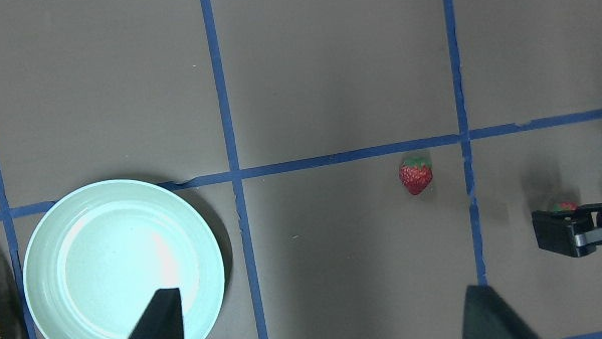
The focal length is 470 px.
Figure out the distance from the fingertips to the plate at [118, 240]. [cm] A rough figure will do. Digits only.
35
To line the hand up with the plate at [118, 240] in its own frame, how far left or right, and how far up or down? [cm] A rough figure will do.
left by 19, down by 8
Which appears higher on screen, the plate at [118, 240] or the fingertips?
the plate at [118, 240]
